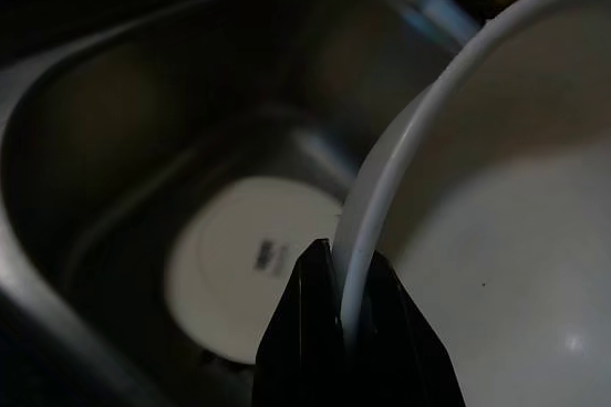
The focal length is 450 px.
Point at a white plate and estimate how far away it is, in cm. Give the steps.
Position in the image: (241, 261)
Endpoints: (192, 338), (288, 179)
Size in pixels = sqrt((288 - 192)^2 + (338 - 179)^2) = 186 px
Physical size: about 15.8 cm
Depth = focal length * physical size / size in pixels = 450 * 15.8 / 186 = 38.2 cm
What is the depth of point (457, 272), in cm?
13.3
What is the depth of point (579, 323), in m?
0.146
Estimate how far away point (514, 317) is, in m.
0.144
